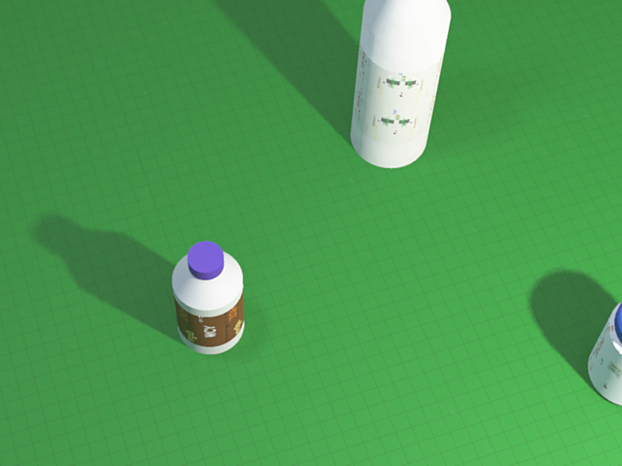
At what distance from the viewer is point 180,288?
1.047 m

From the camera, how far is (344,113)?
1260mm

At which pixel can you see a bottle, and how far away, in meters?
[208,299], 1.041 meters

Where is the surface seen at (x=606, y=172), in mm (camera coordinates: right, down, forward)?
(291, -60, 1234)

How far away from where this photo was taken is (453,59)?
1.300 metres

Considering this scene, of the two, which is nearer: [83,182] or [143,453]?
[143,453]

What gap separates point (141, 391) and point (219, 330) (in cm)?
9.0

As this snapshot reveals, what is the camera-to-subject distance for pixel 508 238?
3.906 feet

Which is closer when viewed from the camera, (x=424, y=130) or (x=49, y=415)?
(x=49, y=415)

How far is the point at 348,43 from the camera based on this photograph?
1.307m

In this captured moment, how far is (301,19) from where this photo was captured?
1321mm

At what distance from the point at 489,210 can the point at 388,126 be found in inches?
5.17

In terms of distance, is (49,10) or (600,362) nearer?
(600,362)

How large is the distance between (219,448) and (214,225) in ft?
0.734

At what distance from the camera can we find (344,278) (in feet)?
3.815

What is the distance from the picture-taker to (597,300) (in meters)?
1.159

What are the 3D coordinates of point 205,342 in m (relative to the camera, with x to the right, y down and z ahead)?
(-0.092, 0.097, 1.099)

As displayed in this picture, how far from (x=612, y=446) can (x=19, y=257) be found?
0.561 meters
